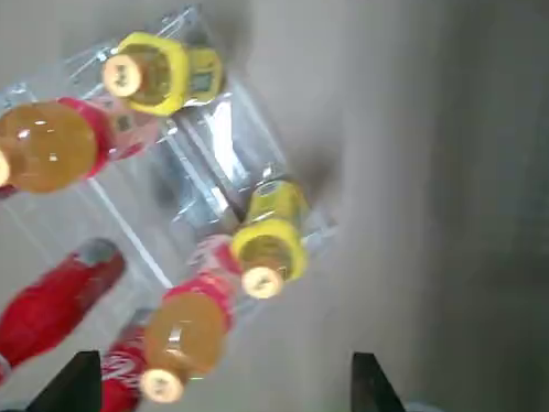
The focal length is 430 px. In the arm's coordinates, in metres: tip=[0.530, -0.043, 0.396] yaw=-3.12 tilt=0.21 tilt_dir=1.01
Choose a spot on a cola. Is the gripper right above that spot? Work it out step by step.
Cola: pixel (41, 318)
Spot straight below the gripper: (287, 168)
Error right in the image ≈ -0.164 m
Error up in the image ≈ -0.065 m
Image right, in the arm's axes = (cos(yaw), sin(yaw)) = (cos(-3.12), sin(-3.12)) = (-1.000, -0.022)
Image up, in the arm's axes = (-sin(yaw), cos(yaw)) = (0.022, -1.000)
Move = error right * image right + error up * image up = -0.164 * (-1.000, -0.022) + (-0.065) * (0.022, -1.000) = (0.163, 0.069) m
New position = tip + move = (0.530, -0.043) + (0.163, 0.069) = (0.693, 0.026) m
Length of the move = sqrt(0.163^2 + 0.069^2) = 0.177 m
Lined up (within 0.02 m)? 0.177 >= 0.02, so no
